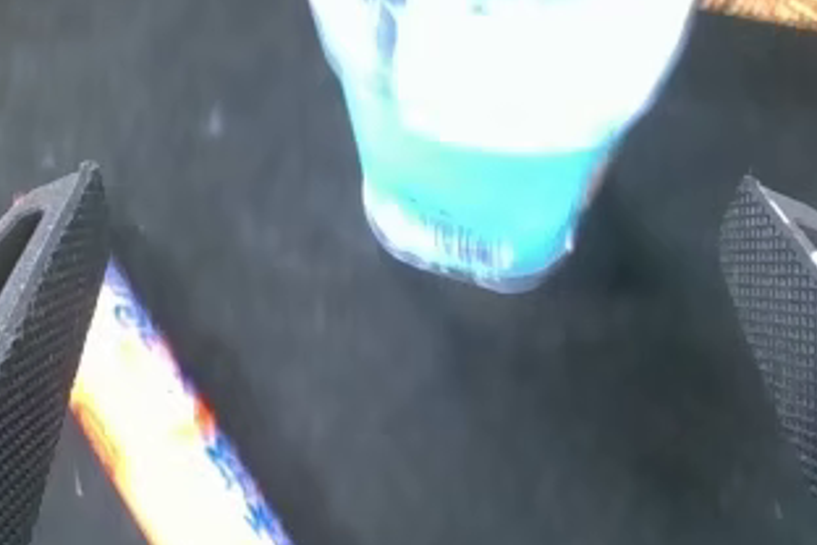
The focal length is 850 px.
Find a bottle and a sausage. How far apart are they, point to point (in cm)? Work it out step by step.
Bottle: pixel (514, 1), depth ≈ 11.4 cm
Sausage: pixel (205, 525), depth ≈ 20.3 cm
Difference across the image ≈ 11.4 cm
Depth difference = 20.3 − 11.4 = 8.9 cm
Total distance = √(difference across the image² + depth difference²) = √(11.4² + 8.9²) = 14.5 cm
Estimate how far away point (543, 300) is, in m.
0.231
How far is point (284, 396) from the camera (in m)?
0.231
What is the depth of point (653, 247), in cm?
23.2
